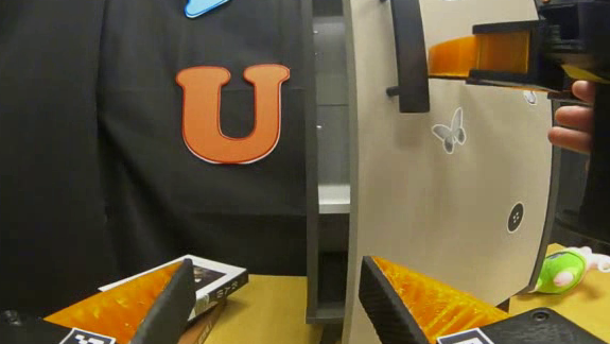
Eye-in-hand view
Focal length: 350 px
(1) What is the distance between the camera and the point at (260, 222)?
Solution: It's roughly 0.859 m from the lens.
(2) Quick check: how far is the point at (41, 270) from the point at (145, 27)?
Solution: I get 0.847 m.
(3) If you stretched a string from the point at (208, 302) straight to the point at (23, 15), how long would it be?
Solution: About 0.864 m apart.
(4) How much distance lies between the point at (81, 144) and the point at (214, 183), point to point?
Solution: Estimated: 0.392 m.
